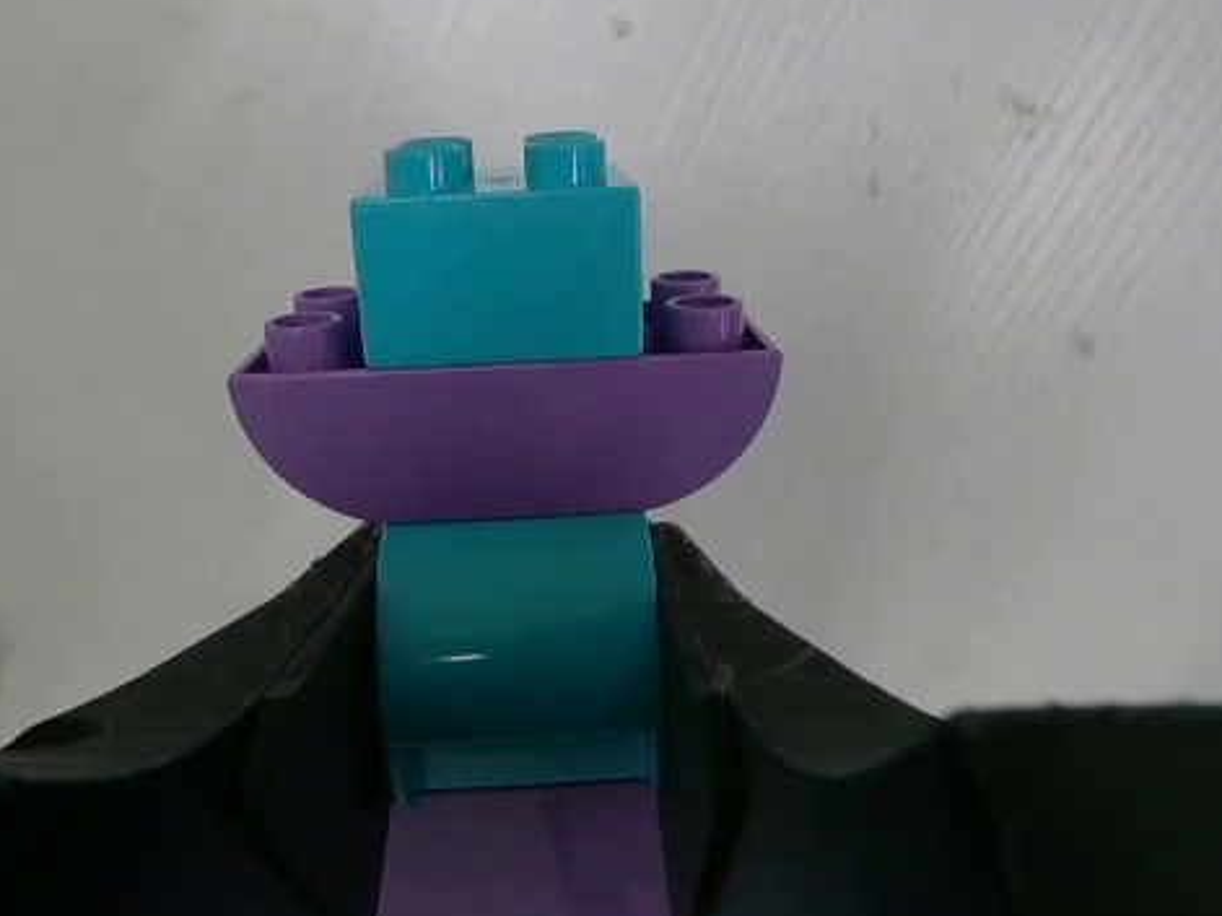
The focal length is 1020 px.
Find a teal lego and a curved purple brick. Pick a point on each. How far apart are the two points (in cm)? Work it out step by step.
Teal lego: at (483, 265), depth ≈ 11.1 cm
Curved purple brick: at (587, 434), depth ≈ 11.7 cm
Gap across the image ≈ 2.2 cm
Depth gap = 11.7 - 11.1 = 0.6 cm
Distance = √(gap across the image² + depth gap²) = √(2.2² + 0.6²) = 2.3 cm
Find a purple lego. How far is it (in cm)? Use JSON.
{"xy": [522, 896], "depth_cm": 12.5}
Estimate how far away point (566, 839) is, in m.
0.122
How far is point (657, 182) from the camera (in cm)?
22.3
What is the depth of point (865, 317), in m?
0.230
